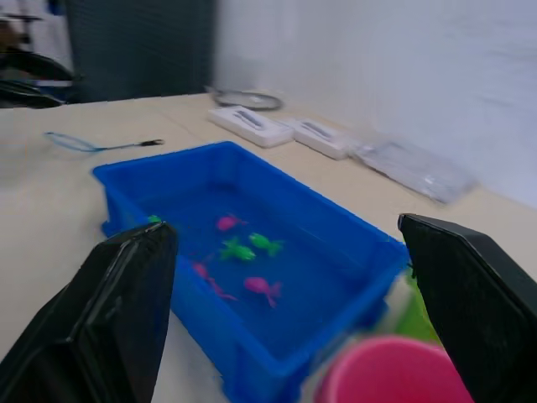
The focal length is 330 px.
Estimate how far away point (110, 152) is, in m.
0.556
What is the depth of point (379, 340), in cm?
18.8
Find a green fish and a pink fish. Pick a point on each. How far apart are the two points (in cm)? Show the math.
Green fish: pixel (260, 241), depth ≈ 37.7 cm
Pink fish: pixel (256, 285), depth ≈ 31.8 cm
Difference across the image ≈ 3.5 cm
Depth difference = 37.7 − 31.8 = 5.9 cm
Straight-line distance = √(difference across the image² + depth difference²) = √(3.5² + 5.9²) = 6.9 cm
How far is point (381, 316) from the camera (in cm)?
31.7
